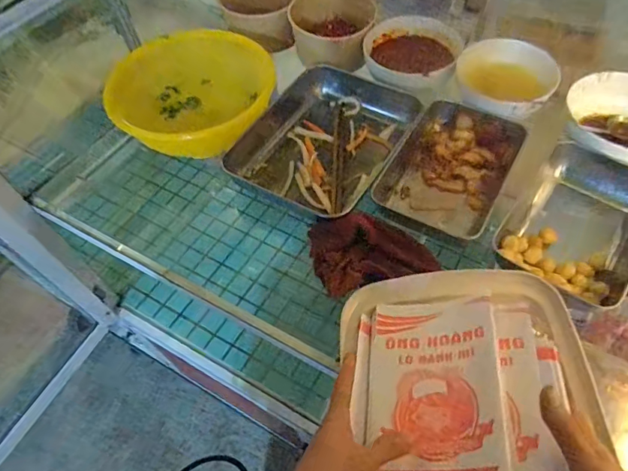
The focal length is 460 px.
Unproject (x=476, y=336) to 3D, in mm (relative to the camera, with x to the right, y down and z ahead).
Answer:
(154, 95, 427)

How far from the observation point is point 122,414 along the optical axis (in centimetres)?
132.6

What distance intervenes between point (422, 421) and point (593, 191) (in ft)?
1.33

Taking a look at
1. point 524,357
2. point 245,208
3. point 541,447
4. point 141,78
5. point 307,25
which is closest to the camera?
point 541,447

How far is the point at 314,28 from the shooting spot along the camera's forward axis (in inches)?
32.15

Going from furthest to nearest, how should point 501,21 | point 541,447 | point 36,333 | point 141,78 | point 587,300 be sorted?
1. point 501,21
2. point 36,333
3. point 141,78
4. point 587,300
5. point 541,447

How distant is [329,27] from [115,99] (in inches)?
15.11

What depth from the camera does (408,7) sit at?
1.79 m

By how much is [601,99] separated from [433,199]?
0.975ft

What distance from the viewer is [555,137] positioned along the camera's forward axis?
1.942 feet

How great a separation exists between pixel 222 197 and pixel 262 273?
214 mm

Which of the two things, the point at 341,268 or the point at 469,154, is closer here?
the point at 341,268

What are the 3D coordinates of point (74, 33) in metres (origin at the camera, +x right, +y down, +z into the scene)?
(-1.040, -0.884, 2.132)

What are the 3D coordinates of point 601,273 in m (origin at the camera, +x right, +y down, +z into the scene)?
(0.334, 0.044, 0.514)

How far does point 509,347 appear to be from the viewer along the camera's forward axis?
41.8 centimetres

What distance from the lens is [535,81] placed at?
2.116 ft

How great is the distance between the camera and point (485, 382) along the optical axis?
39.6 centimetres

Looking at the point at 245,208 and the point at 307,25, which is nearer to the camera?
the point at 307,25

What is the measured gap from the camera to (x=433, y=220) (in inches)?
23.38

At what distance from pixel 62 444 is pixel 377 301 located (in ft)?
3.86

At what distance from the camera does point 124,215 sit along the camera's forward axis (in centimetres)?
101.1

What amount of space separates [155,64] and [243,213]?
369mm

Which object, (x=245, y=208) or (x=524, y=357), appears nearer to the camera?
(x=524, y=357)
